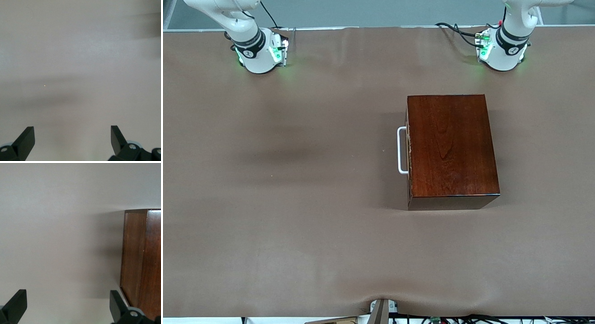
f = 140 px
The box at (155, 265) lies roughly 33 centimeters from the fingertips.
